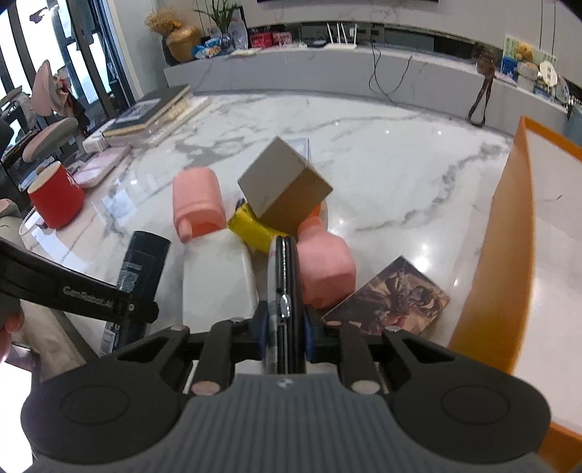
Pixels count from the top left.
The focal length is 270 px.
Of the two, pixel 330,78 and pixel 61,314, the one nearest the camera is pixel 61,314.
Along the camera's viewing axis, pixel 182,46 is 66.7 inches out.
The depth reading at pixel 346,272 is 7.2 inches.
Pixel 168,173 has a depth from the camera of 15.2 inches.
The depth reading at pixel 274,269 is 5.4 inches.
